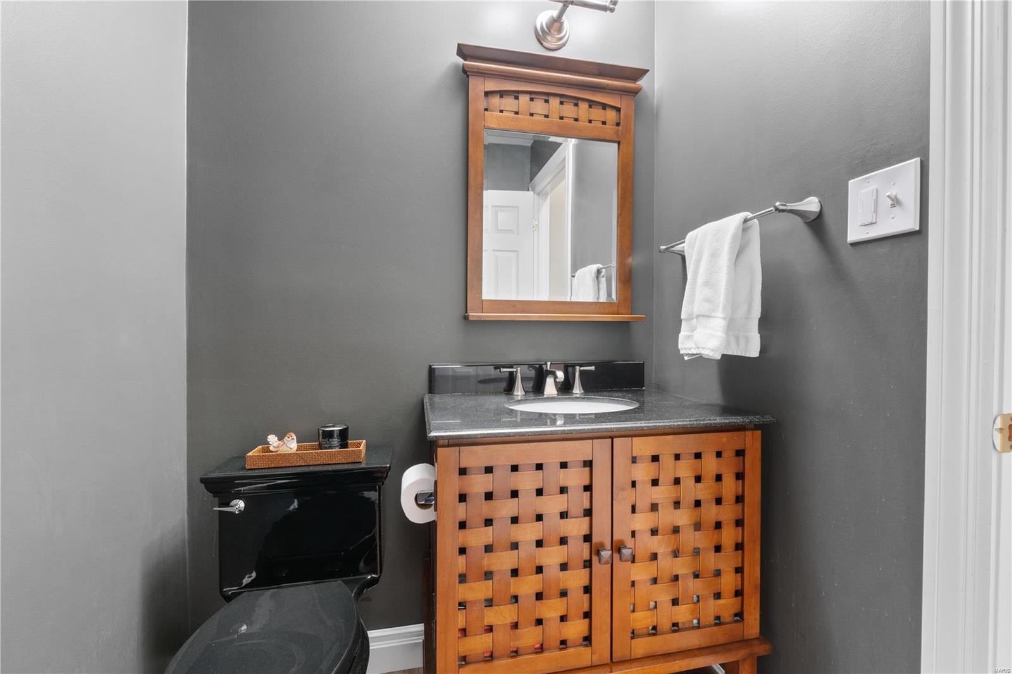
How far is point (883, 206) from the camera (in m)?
0.760
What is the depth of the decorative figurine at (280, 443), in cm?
117.5
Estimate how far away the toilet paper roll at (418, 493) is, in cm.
97.8
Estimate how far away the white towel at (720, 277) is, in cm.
108.3
